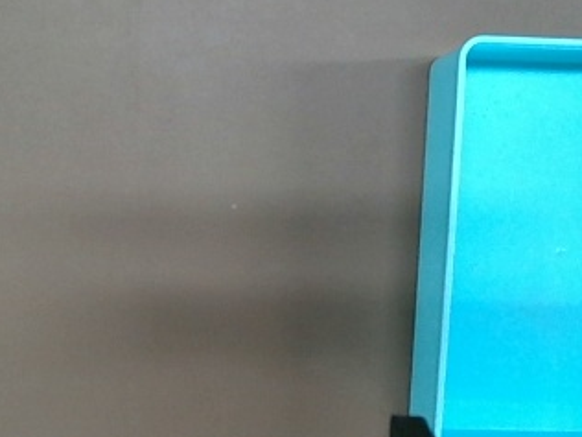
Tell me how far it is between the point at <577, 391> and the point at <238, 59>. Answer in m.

Around 0.384 m.

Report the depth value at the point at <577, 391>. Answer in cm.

Around 60.9 cm.

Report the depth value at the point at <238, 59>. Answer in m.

Around 0.539 m.

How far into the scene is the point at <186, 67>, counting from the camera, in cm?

Around 53.7 cm.

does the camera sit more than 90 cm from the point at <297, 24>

No.

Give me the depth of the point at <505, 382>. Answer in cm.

Around 60.3 cm.

